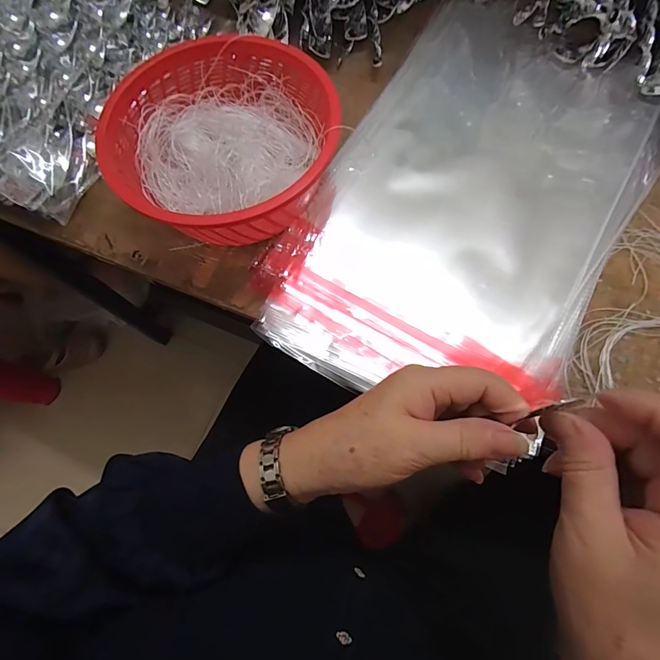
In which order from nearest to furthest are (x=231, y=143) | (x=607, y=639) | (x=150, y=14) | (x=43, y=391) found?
(x=607, y=639) → (x=231, y=143) → (x=150, y=14) → (x=43, y=391)

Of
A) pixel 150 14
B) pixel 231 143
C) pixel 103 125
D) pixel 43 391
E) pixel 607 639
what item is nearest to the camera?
pixel 607 639

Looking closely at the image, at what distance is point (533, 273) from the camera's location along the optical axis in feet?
1.038

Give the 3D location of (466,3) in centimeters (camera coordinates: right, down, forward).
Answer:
(14.7, -35.2, 41.8)

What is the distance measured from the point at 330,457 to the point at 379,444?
0.094 ft

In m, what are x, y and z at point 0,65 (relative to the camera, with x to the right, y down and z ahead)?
(-0.291, -0.233, 0.342)

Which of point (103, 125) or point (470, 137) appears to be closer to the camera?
point (103, 125)

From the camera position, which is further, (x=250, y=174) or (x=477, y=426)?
(x=250, y=174)

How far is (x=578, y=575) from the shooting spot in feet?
0.557

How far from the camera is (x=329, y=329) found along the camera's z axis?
1.017 ft

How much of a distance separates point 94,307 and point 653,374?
1.076m

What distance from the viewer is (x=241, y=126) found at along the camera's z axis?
34.4 centimetres

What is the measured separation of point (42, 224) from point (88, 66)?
0.529ft

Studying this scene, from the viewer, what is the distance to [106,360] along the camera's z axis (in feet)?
3.447

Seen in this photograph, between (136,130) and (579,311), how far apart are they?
386 mm

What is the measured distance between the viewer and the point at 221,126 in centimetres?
33.7

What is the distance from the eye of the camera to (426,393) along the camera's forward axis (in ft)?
0.712

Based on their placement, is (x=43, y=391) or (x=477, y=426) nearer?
(x=477, y=426)

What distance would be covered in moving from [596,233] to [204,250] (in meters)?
0.332

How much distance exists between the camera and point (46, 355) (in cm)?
96.4

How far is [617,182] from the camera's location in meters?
0.333

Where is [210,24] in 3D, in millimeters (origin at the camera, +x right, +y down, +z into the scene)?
(-131, -336, 426)

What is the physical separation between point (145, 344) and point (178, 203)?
84.5 cm
